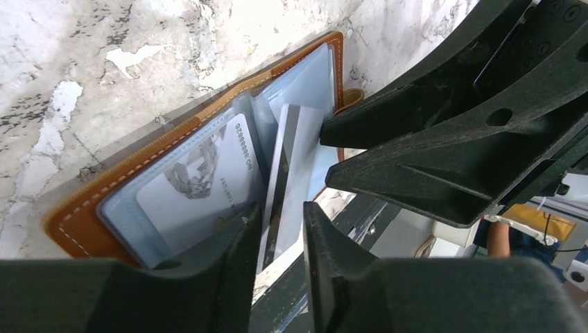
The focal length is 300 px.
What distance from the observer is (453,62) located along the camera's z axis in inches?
6.10

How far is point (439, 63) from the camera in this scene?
0.514 ft

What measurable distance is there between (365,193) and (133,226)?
110 mm

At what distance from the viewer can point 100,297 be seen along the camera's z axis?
31 mm

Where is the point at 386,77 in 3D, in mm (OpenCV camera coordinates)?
(73, -76, 245)

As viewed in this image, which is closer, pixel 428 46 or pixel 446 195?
pixel 446 195

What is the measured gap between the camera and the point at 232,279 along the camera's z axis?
0.257 ft

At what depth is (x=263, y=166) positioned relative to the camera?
0.497 ft

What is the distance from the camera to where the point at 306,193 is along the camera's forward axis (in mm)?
190

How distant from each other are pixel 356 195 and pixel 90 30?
0.24 metres

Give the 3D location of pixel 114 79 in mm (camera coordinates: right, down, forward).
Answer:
(-57, -28, 93)

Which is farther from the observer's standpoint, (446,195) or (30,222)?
(446,195)

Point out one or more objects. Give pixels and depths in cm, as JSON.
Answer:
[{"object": "brown leather booklet-style card holder", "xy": [90, 215], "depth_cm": 9.5}]

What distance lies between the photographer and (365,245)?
35.7cm

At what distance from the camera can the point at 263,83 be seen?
13.8 cm

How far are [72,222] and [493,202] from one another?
17.2 cm

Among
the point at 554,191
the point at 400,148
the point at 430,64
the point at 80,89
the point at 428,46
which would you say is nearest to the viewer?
the point at 80,89
